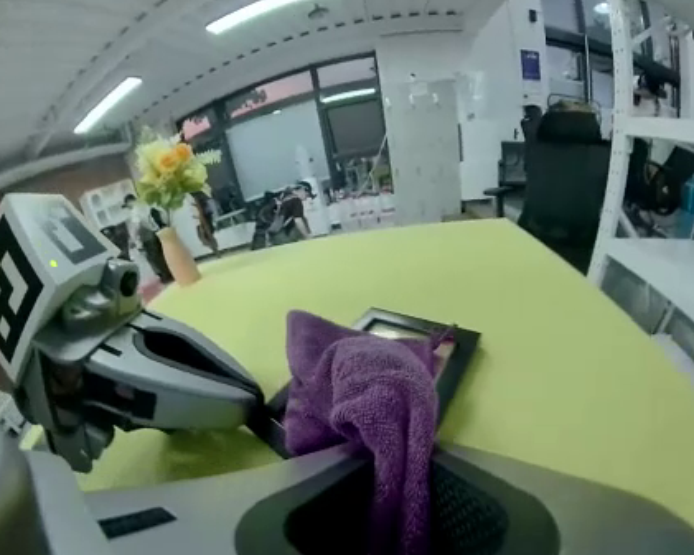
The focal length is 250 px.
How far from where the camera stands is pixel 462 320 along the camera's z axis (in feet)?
0.728

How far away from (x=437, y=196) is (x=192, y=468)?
3.530m

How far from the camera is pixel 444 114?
8.979 feet

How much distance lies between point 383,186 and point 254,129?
226.6 cm

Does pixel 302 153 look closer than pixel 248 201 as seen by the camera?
Yes

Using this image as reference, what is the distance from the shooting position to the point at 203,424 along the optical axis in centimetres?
12.5

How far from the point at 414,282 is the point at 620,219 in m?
0.823

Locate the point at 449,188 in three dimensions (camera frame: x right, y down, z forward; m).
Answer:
(1.301, -1.221, 3.099)

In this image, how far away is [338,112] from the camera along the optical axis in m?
3.562

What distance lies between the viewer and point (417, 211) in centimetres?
333.5

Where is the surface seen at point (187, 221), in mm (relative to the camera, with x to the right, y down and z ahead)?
(-2828, -1038, 4268)

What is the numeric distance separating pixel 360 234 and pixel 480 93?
140.77 inches

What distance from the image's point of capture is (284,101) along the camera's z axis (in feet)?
11.809

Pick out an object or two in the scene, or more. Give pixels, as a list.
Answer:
- purple cloth (368,384)

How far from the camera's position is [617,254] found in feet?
1.622

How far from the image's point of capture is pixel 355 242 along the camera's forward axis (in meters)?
0.508

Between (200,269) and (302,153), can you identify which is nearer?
(200,269)

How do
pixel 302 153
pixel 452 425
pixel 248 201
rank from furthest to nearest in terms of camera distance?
pixel 248 201
pixel 302 153
pixel 452 425
